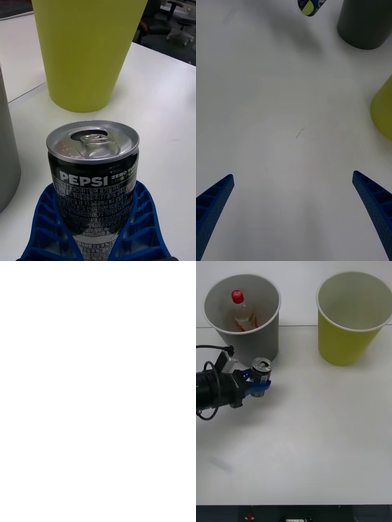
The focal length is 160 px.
Input: Compare the spot at (40, 84) with the spot at (49, 42): which one is closer to the camera?
Output: It's the spot at (49, 42).
Input: Compare the spot at (153, 118) with the green bin at (85, 49): which one is closer to the camera?
Output: It's the green bin at (85, 49).
Input: Compare the spot at (162, 116) with the spot at (81, 79): which one is closer to the camera?
Output: It's the spot at (81, 79).
Input: Compare the spot at (42, 97) with the spot at (57, 25): which one is closer to the camera?
Output: It's the spot at (57, 25).
